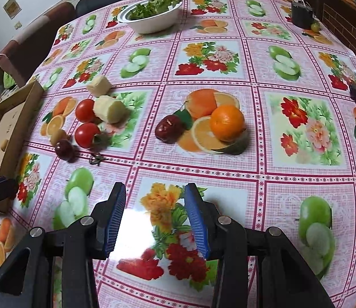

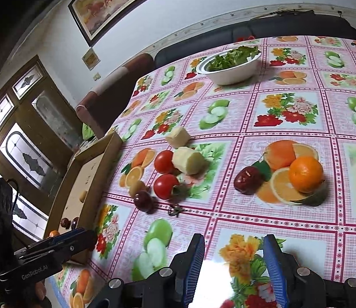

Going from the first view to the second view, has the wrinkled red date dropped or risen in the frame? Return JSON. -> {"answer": "dropped"}
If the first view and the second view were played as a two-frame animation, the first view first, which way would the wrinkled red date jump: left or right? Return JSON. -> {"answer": "right"}
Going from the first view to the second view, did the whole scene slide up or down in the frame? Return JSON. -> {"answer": "down"}
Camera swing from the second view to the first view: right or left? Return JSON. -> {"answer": "right"}
